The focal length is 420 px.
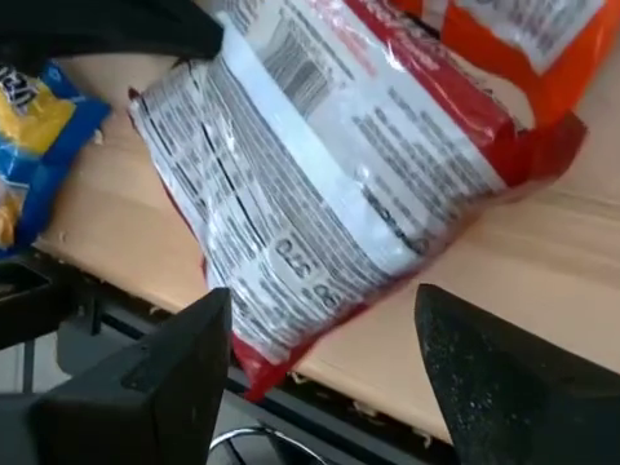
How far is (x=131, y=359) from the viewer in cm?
6.4

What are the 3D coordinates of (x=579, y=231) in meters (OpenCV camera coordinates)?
(0.077, 0.000, 0.124)

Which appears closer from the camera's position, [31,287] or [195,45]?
[195,45]

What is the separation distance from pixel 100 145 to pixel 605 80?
0.674ft

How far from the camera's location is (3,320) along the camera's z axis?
0.631 ft

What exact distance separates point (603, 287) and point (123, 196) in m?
0.196

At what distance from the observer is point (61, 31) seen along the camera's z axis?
0.144 m

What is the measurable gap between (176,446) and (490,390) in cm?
5.4

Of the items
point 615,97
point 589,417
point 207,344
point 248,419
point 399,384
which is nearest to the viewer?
point 589,417

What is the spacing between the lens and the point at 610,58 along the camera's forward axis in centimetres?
11.6

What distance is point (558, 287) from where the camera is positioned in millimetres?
128

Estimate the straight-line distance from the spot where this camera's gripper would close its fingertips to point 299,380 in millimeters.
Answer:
78

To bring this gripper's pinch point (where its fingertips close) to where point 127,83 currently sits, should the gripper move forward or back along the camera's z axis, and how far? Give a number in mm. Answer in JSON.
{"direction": "forward", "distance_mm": 81}

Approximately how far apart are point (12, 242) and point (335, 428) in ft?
0.631

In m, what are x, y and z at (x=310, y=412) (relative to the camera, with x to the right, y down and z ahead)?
(0.000, 0.072, 0.167)

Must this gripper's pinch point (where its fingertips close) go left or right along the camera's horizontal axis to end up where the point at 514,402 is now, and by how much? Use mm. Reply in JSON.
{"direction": "right", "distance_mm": 29}

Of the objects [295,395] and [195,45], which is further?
[295,395]

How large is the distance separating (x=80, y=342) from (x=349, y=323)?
0.160 metres

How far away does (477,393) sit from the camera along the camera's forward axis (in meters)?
0.079

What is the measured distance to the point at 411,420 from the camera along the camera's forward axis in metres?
0.155

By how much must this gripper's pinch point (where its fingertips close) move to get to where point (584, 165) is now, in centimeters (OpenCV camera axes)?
(7.3, -3.7, 1.2)

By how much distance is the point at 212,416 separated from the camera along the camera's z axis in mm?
79

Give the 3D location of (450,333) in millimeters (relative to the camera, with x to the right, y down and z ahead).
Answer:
(29, 21, 88)

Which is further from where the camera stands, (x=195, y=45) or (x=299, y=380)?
(x=299, y=380)

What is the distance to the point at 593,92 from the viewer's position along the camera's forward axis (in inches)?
4.68

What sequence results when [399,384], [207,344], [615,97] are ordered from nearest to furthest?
[207,344], [615,97], [399,384]

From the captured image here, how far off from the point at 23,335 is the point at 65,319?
2.1cm
